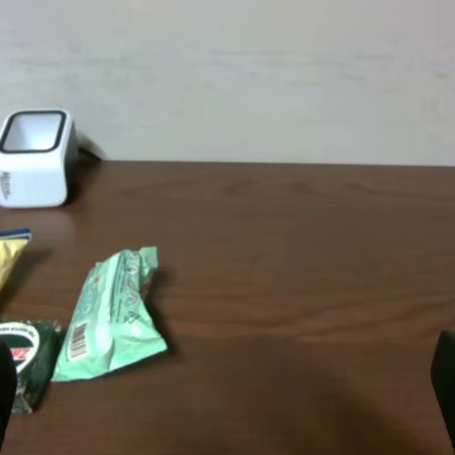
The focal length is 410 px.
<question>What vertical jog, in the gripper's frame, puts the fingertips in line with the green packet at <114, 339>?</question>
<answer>down by 4.5in</answer>
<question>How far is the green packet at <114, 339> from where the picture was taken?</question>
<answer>11.0in</answer>
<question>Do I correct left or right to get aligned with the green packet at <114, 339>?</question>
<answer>left</answer>
